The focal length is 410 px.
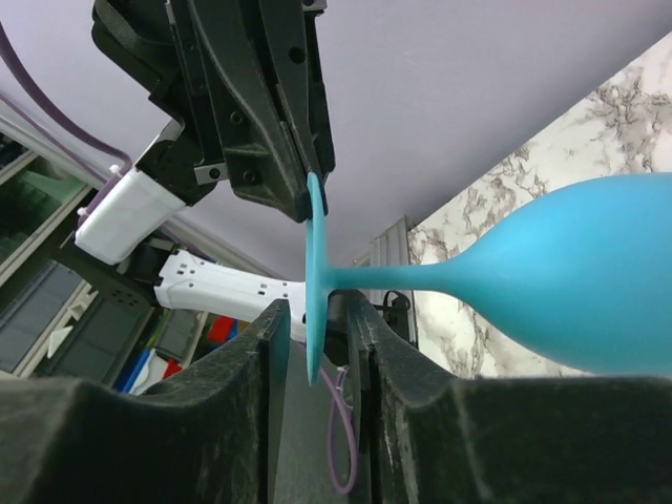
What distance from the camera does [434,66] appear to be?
1.924 ft

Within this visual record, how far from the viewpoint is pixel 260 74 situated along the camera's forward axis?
18.4 cm

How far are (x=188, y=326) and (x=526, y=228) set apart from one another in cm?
313.9

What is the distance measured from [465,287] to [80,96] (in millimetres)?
722

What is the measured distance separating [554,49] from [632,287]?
56.3 cm

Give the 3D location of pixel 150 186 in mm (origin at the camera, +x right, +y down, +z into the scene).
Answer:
(-164, -59, 360)

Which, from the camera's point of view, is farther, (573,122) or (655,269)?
(573,122)

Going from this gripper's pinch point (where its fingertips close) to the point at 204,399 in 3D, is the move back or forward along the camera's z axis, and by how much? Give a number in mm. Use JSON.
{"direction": "back", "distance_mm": 89}

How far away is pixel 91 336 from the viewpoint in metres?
2.855

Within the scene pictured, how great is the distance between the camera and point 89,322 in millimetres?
2894

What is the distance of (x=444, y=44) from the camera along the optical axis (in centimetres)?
56.7

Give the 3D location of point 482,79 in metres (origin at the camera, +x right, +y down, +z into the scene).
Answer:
(0.208, -0.251, 0.591)

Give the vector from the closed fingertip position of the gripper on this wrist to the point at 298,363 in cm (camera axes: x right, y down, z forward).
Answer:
(-6.4, 17.9, 59.4)

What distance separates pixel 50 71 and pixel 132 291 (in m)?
0.422

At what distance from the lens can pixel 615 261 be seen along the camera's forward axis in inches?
4.89

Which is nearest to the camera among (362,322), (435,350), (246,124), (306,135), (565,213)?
(362,322)

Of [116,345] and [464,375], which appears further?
[116,345]

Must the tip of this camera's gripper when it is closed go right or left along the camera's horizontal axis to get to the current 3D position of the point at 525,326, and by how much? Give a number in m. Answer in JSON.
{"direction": "right", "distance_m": 0.072}

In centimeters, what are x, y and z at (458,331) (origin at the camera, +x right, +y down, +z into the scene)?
(14.9, 9.6, 51.2)

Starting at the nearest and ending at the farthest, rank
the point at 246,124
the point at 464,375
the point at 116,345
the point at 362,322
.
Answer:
the point at 362,322, the point at 246,124, the point at 464,375, the point at 116,345

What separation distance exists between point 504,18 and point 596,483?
2.092 ft

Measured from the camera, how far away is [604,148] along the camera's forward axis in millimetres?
484

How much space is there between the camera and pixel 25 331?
279.0 cm

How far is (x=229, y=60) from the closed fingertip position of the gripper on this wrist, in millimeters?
117

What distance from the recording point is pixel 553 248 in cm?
13.4

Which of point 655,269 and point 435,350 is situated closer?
point 655,269

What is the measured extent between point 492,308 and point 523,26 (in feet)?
1.787
